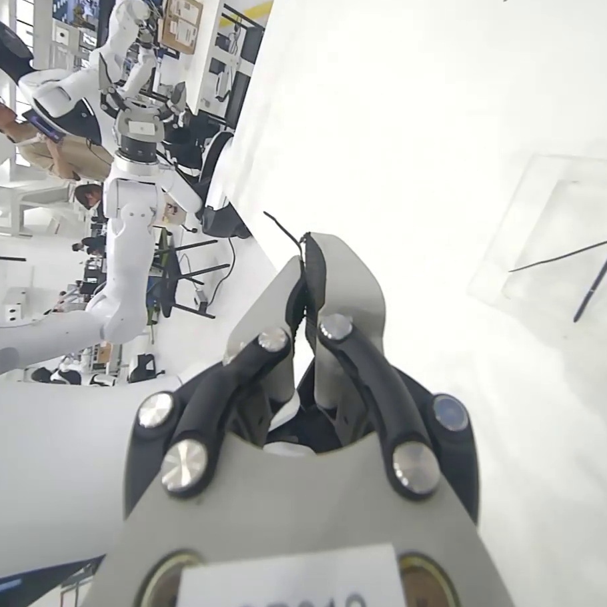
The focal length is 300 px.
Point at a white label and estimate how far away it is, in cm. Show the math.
Pixel: (351, 587)
Opposite edges: (180, 586), (401, 586)
Size in pixels = 401 − 180 = 221 px
Actual size ≈ 3.4 cm
Distance from the camera = focal length × actual size ÷ size in pixels = 300 × 3.4 ÷ 221 = 4.6 cm
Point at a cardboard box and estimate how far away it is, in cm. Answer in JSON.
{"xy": [183, 13], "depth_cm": 148.0}
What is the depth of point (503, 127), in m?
0.230
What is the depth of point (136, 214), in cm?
56.8
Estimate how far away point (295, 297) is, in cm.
10.5
